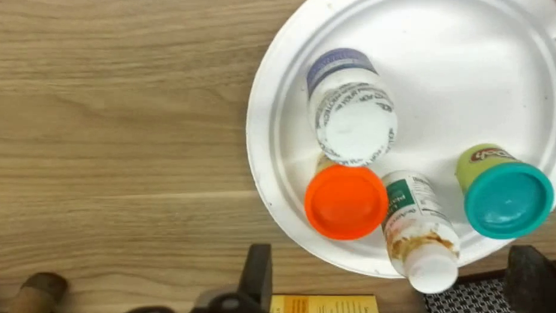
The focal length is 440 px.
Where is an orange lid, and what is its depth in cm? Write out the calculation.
Position in the image: (346, 201)
Opposite edges: (304, 197), (387, 208)
Size in the image = √((387 - 304)² + (208 - 197)²) = 84 px
Real size ≈ 5.1 cm
Distance from the camera = focal length · real size / size in the image = 440 · 5.1 / 84 = 26.7 cm
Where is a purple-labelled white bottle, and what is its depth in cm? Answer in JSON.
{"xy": [351, 110], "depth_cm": 20.7}
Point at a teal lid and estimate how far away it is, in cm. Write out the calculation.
Position in the image: (501, 193)
Opposite edges: (465, 200), (553, 200)
Size in the image = 553 - 465 = 88 px
Real size ≈ 5.2 cm
Distance from the camera = focal length · real size / size in the image = 440 · 5.2 / 88 = 26.0 cm
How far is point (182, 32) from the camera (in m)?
0.27
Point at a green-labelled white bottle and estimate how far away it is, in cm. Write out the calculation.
Position in the image: (419, 223)
Opposite edges: (386, 249), (445, 216)
Size in the image = √((445 - 386)² + (249 - 216)²) = 68 px
Real size ≈ 3.9 cm
Distance from the camera = focal length · real size / size in the image = 440 · 3.9 / 68 = 25.2 cm
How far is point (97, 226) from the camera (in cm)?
34.2
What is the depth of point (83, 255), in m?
0.36
